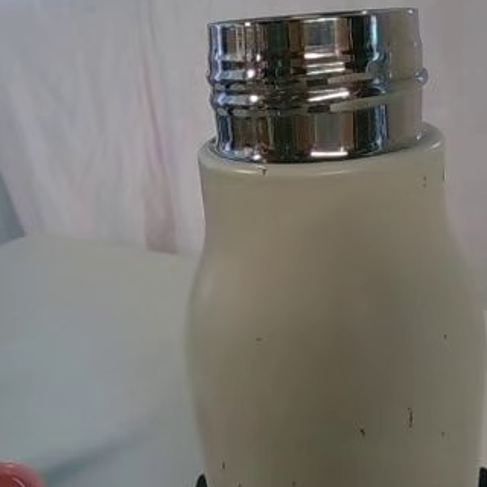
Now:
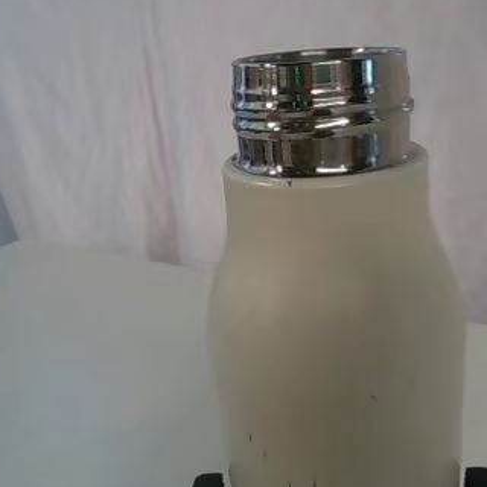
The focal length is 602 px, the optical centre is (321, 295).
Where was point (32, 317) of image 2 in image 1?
[46, 301]
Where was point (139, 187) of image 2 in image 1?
[138, 185]
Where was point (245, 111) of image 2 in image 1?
moved
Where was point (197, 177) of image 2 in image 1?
[191, 174]
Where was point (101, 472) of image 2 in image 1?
[115, 422]
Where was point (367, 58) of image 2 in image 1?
moved
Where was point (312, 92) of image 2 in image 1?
moved
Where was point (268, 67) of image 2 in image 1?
moved
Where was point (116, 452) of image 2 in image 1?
[127, 407]
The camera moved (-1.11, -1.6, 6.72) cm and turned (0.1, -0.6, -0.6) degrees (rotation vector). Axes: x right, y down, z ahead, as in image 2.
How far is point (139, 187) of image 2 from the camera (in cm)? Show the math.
Same point in image 1: (138, 185)
Lens distortion: small
Without the rotation = (138, 185) rotated by (-0.1, 0.6, 0.6) degrees = (146, 185)
Parallax in x = 146 - 139 = 7 px, too small to triangulate
Estimated depth: about 70.0 cm
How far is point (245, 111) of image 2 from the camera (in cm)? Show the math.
Same point in image 1: it moved, so can't triangulate
Estimated depth: about 12.2 cm
